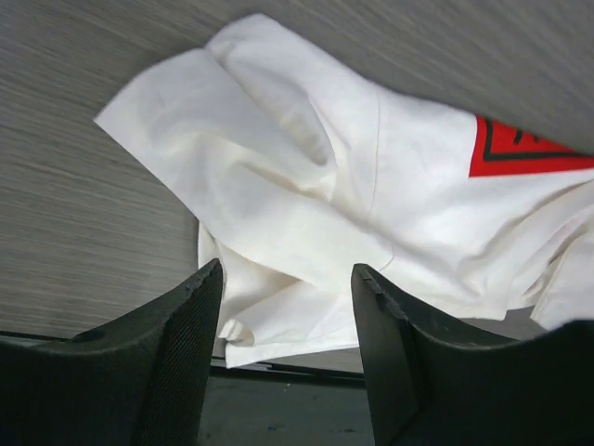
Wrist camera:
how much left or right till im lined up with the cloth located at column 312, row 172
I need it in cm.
Right by 1.3 cm.
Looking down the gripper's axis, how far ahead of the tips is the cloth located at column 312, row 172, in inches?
3.2 in.
